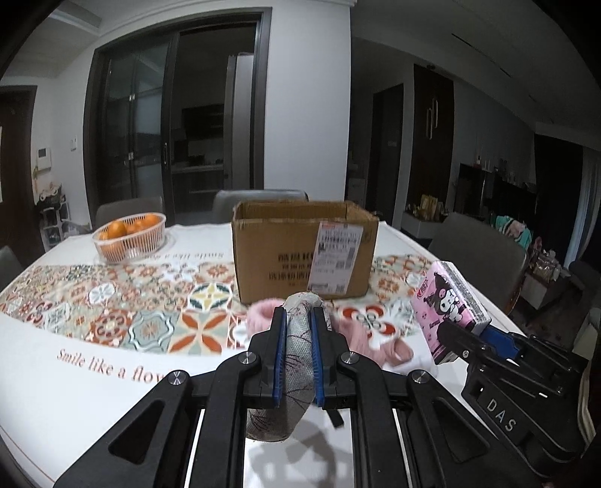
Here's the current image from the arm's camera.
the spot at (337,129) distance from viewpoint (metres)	1.42
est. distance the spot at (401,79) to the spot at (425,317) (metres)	3.24
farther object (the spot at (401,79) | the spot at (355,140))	spot at (355,140)
